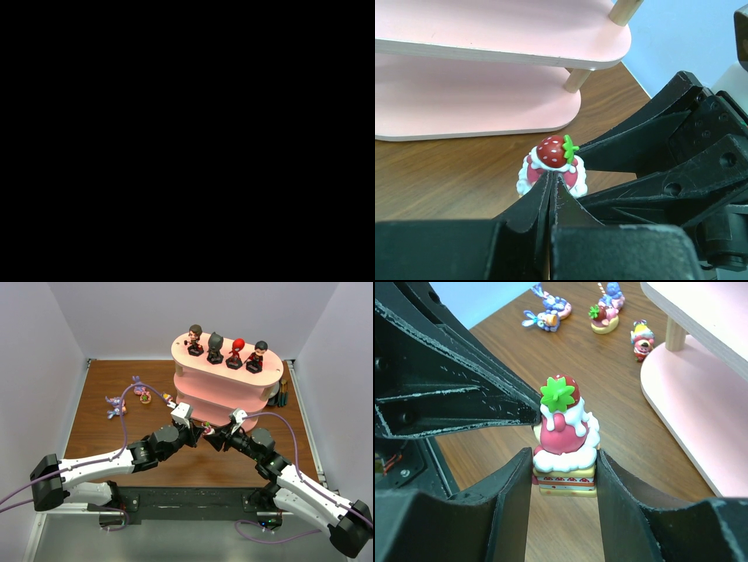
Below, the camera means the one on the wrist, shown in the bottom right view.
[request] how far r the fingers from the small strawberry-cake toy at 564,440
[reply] roughly 2.9 centimetres
